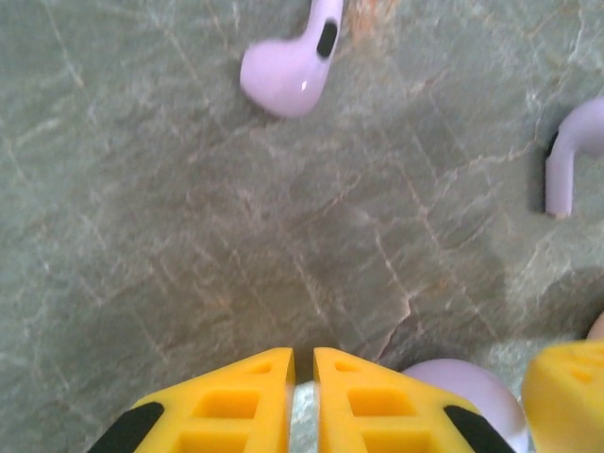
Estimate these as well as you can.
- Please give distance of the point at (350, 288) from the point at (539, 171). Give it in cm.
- Just about 6.5 cm.
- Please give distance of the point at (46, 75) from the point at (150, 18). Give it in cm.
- Just about 2.2 cm.
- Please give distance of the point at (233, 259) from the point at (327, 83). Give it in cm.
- Just about 4.5 cm.
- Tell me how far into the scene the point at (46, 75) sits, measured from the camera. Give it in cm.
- Depth: 6.7 cm.
